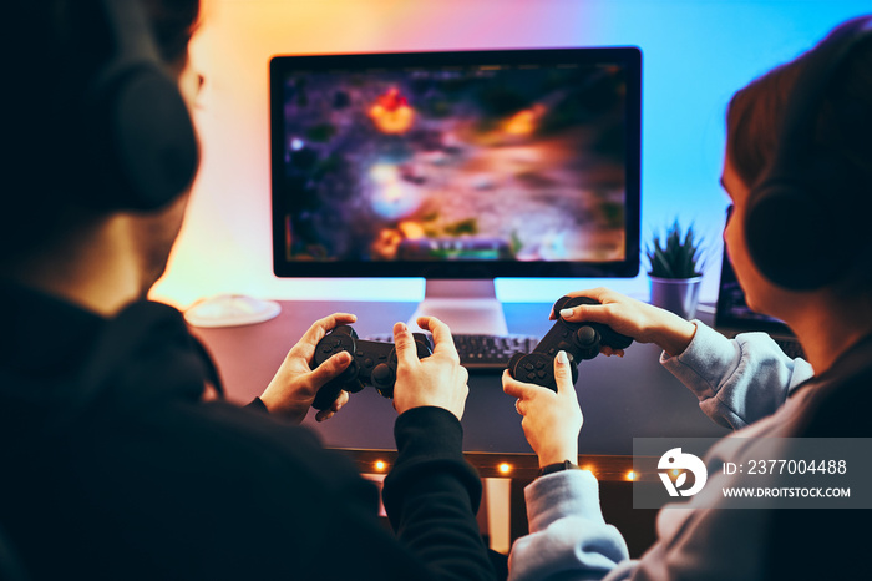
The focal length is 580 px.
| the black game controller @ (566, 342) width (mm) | 132 |
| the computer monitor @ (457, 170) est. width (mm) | 625 |
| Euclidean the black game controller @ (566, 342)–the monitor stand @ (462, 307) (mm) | 331 |
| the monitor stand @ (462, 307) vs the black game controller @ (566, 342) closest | black game controller |
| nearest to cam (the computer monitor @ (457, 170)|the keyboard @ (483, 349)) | keyboard |
